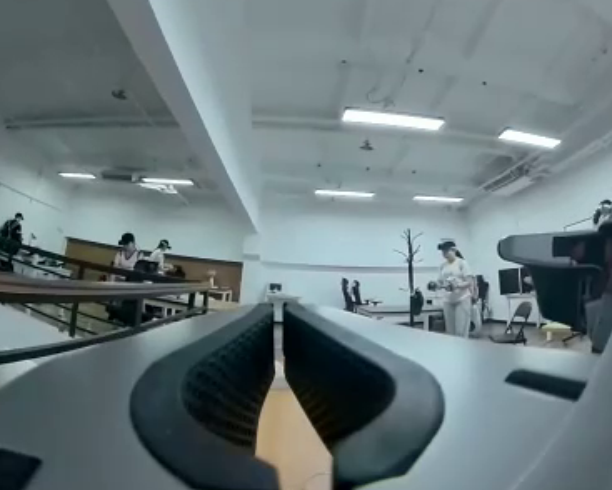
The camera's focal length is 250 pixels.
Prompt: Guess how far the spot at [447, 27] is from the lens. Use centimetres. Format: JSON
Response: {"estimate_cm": 195.9}

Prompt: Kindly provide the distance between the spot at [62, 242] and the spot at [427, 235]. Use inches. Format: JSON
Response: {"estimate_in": 343.8}

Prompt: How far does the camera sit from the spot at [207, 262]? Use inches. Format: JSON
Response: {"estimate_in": 219.0}

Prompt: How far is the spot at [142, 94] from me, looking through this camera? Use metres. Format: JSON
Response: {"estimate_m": 2.628}

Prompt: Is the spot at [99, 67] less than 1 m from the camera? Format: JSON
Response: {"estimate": false}

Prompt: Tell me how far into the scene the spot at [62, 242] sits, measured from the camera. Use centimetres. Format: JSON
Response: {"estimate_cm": 450.2}

